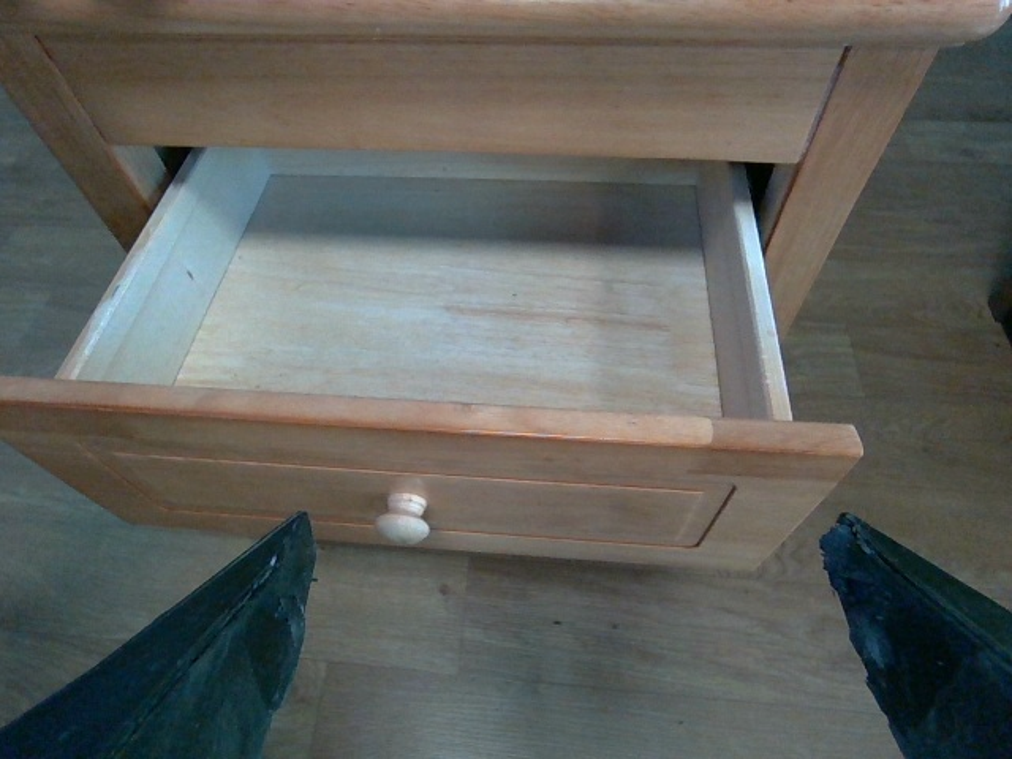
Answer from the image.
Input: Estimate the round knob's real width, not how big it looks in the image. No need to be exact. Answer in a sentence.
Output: The physical width of the round knob comes out to 2 cm.
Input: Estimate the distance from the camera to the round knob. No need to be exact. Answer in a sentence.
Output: From where the picture was taken, the round knob is about 29 cm away.
